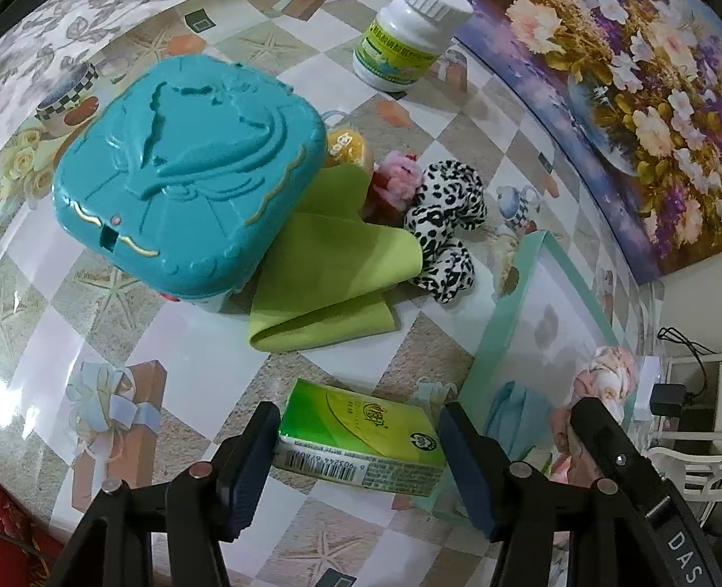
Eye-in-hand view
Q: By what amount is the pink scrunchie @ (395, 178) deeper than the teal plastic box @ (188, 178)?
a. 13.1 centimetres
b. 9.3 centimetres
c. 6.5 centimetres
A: b
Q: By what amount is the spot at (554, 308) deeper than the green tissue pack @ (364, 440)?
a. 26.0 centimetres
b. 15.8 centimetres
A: b
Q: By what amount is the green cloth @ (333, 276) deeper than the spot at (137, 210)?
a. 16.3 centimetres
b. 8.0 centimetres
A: b
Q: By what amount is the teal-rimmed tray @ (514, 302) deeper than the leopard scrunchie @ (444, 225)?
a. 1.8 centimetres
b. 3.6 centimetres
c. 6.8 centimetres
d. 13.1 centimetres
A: b
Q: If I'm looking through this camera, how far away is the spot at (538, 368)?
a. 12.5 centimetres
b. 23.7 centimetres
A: b
